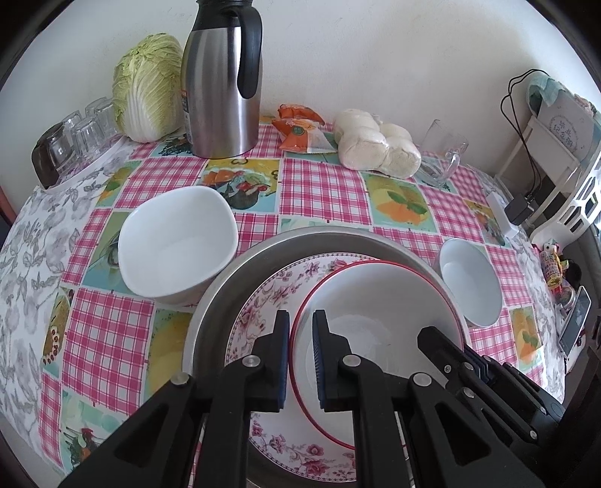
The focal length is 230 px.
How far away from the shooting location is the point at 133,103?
232 mm

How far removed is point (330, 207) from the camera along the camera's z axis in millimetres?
297

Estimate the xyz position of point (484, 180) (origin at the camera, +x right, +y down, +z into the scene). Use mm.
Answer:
(520, -217, 466)

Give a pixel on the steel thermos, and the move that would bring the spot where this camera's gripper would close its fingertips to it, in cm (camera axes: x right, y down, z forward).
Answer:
[222, 94], offset (-10.5, -25.7, 11.2)

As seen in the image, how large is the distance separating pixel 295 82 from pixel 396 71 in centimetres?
22.8

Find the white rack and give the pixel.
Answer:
(579,203)

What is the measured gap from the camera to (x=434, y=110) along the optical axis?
416 mm

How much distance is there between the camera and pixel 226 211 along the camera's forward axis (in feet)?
0.62

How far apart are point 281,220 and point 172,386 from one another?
0.23 m

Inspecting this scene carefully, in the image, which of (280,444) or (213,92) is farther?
(213,92)

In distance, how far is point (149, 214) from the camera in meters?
0.19

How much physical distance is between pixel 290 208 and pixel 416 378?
24.7 cm

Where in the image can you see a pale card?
(567, 128)

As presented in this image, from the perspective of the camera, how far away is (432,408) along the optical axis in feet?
0.17

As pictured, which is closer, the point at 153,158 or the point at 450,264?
the point at 450,264

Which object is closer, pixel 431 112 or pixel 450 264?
pixel 450 264

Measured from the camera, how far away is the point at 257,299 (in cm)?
16.2

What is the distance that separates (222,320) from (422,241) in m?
0.28

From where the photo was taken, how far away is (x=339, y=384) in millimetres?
70

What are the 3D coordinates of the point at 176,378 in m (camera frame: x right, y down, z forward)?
(-0.043, 0.043, 0.065)
